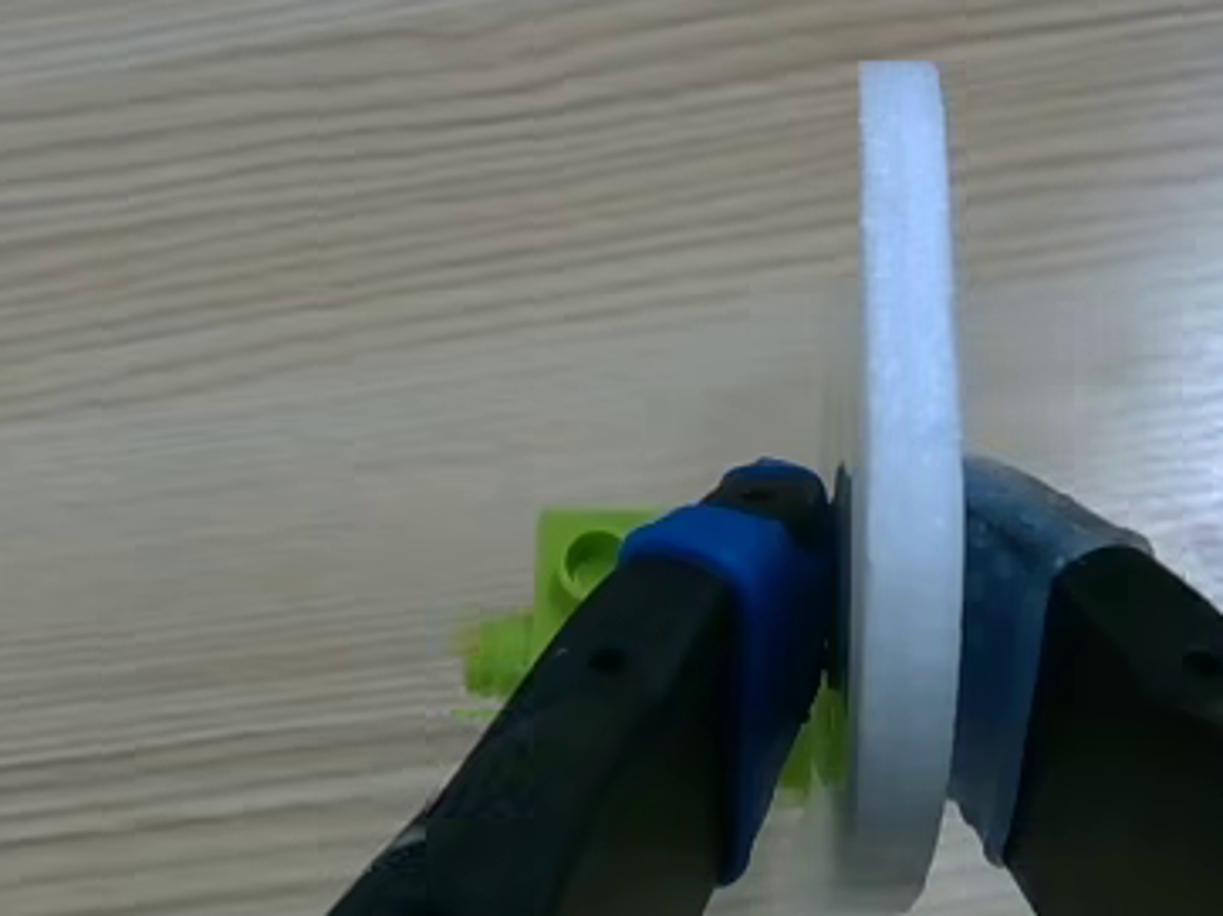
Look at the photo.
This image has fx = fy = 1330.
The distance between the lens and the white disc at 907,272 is 12 centimeters.
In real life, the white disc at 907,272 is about 8 centimeters long.
